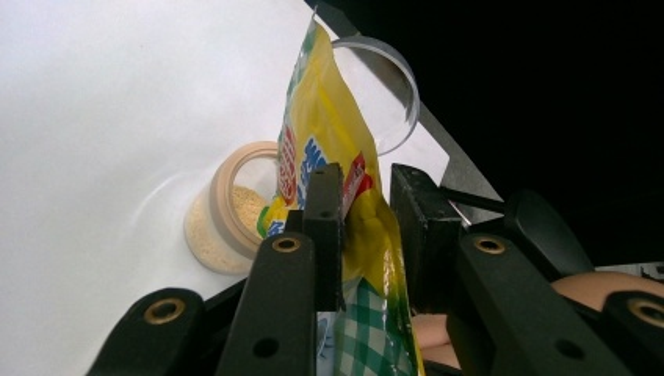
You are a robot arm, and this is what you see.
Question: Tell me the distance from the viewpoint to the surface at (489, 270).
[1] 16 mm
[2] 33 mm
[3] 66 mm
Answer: 3

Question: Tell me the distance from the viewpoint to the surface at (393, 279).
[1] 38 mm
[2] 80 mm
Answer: 2

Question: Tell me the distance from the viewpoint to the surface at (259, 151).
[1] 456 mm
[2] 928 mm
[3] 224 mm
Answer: 3

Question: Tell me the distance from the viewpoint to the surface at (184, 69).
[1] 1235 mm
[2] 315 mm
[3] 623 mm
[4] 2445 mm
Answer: 2

